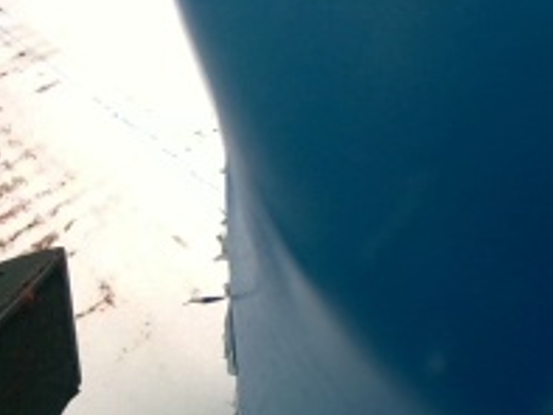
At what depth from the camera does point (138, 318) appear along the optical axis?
0.191m

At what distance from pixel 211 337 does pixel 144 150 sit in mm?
93

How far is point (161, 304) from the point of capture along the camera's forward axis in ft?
0.640

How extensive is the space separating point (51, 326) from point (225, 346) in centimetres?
9.7

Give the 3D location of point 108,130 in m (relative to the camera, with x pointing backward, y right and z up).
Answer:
(-0.255, -0.069, 0.031)

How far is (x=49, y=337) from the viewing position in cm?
9.0

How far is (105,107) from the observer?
0.266 metres

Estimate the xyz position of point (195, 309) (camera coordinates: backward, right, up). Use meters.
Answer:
(-0.193, -0.025, -0.032)

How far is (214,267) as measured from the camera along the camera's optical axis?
0.673 ft

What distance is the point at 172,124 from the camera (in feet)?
0.847

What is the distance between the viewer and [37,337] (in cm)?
8.7

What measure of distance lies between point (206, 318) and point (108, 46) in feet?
0.548

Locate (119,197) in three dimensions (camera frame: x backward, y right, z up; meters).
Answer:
(-0.228, -0.058, 0.003)

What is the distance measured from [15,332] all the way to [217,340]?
0.358 ft

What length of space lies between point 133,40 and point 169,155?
90 millimetres

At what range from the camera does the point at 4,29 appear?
31.1cm

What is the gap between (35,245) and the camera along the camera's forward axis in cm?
21.2

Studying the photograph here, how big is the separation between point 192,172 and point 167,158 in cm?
1.3
